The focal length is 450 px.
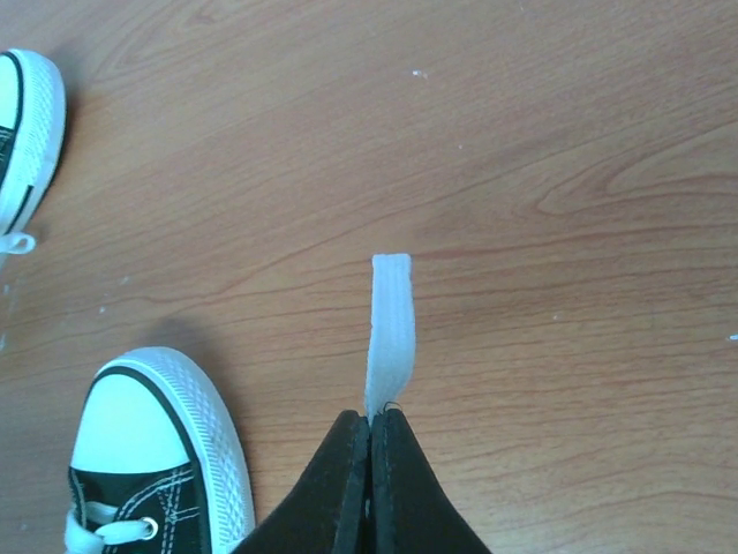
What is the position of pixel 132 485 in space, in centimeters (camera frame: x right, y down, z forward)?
(-10.4, 9.1, 19.5)

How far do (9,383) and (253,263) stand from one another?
20.6 cm

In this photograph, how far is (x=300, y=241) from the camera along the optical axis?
230mm

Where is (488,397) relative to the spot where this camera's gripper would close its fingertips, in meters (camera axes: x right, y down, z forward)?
(0.047, 0.015, 0.086)

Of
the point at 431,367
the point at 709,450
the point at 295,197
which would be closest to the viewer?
the point at 709,450

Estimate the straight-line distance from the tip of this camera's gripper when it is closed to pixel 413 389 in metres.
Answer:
0.10

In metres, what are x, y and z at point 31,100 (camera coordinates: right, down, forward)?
(-0.226, -0.117, 0.298)

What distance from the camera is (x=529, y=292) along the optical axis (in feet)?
0.60

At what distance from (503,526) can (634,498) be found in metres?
0.05

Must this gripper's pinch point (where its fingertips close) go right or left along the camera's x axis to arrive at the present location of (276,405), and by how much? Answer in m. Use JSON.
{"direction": "left", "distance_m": 0.046}

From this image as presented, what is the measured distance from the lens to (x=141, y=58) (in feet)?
1.02

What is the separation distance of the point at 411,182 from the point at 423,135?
0.94 inches

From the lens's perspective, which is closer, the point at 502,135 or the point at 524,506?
the point at 524,506

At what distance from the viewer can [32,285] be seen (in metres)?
0.31

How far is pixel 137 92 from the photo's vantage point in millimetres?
306

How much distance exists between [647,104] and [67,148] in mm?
364

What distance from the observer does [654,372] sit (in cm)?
16.1

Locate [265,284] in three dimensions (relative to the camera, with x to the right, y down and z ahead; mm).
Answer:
(-54, 4, 234)

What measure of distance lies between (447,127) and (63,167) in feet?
0.92

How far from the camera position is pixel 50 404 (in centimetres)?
28.2

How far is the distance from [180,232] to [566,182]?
0.21 metres

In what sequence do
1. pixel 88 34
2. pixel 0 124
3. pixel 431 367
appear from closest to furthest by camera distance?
1. pixel 431 367
2. pixel 0 124
3. pixel 88 34

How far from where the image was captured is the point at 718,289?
0.518 feet

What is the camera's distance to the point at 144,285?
268mm

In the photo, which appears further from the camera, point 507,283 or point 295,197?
point 295,197

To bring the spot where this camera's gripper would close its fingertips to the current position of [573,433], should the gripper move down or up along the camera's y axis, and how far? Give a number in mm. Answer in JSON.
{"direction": "down", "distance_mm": 25}

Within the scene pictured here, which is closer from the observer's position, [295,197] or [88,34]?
[295,197]
